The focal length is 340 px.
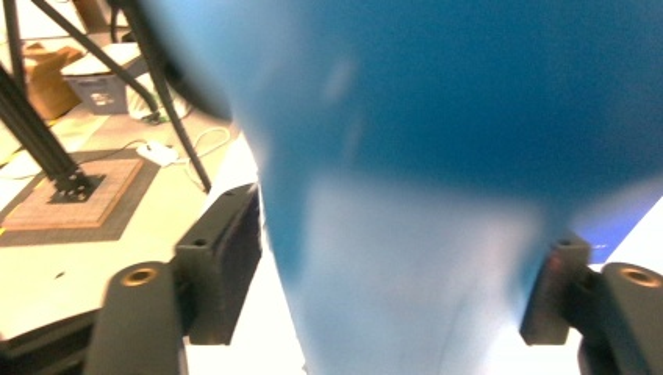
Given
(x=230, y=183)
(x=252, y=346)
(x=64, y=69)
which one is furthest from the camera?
(x=64, y=69)

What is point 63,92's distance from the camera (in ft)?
5.838

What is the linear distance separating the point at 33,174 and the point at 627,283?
1.922 metres

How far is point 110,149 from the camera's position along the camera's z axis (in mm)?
1545

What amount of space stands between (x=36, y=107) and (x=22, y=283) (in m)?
1.071

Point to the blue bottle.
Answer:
[471, 94]

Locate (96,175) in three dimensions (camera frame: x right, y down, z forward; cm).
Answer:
(-97.5, -5.2, 140.5)

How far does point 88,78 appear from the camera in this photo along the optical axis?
5.443 ft

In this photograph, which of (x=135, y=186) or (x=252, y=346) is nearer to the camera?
(x=252, y=346)

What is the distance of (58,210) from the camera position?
126.6cm

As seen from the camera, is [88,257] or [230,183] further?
[88,257]

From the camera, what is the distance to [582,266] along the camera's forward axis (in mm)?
72

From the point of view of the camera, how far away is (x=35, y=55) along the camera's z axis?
1.716 m

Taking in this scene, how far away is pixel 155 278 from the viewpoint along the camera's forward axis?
2.61 inches

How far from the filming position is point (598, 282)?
2.65 inches

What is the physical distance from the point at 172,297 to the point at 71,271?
4.312 feet

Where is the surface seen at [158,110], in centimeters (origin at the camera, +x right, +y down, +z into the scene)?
(-84.1, -38.4, 165.8)

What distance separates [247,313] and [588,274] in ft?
0.860
